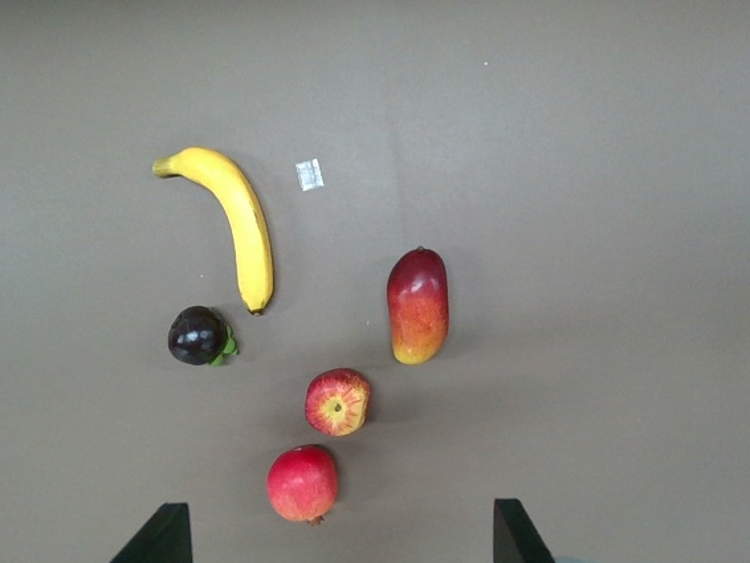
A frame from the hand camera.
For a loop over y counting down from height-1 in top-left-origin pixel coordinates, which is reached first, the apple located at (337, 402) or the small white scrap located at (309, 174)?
The apple
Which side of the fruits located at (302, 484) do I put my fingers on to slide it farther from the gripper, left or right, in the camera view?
Right
